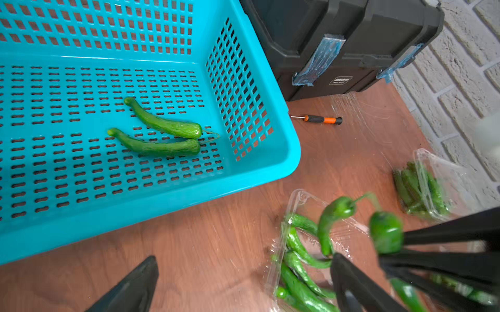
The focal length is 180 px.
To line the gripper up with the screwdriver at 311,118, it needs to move 0.127m to the right.
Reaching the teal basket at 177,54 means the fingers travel 0.108m to the left, 0.100m up and 0.249m forward.
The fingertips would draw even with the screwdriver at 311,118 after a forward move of 0.278m.
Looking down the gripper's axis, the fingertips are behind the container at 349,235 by 0.141m.
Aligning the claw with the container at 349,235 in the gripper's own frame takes 0.169m to the right and 0.149m down.
